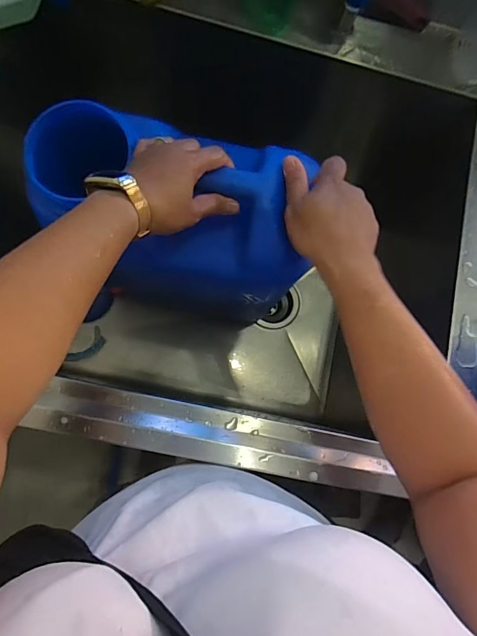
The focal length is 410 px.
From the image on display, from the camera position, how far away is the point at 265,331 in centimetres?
85.1

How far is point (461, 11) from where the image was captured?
527 mm

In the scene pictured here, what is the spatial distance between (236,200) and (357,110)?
56.1 cm

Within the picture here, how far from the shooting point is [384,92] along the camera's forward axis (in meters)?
0.805

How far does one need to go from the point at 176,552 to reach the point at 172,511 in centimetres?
3.1

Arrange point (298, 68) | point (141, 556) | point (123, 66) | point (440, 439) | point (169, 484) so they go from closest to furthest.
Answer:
point (141, 556) → point (440, 439) → point (169, 484) → point (123, 66) → point (298, 68)

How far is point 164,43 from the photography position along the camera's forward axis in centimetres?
75.4

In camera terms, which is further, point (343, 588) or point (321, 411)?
point (321, 411)

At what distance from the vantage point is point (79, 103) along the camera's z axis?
40.8cm

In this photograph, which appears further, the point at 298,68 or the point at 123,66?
the point at 298,68

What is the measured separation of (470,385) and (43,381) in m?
0.463

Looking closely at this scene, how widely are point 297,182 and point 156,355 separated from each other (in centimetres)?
50.9

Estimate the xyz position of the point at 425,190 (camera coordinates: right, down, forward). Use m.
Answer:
(0.373, -0.252, 0.832)

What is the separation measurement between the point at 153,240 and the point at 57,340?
239mm

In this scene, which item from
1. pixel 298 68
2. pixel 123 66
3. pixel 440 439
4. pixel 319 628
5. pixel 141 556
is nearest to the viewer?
pixel 319 628

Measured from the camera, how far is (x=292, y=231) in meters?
0.403

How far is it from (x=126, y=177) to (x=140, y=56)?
0.541 meters

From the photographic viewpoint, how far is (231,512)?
0.299 metres

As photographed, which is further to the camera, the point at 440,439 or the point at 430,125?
the point at 430,125

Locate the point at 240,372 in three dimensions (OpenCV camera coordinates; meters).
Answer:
(0.004, 0.113, 0.831)

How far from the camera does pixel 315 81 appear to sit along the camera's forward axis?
0.832 metres

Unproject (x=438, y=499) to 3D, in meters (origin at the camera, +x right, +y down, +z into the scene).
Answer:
(0.144, 0.132, 0.291)

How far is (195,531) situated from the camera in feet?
0.930
